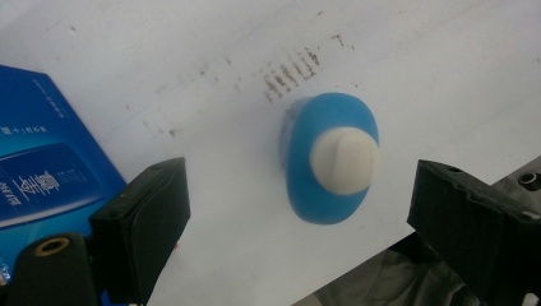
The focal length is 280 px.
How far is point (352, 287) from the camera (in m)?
0.473
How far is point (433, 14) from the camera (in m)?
0.301
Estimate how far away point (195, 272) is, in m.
0.341
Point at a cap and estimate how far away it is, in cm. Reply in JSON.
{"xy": [345, 160], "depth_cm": 12.4}
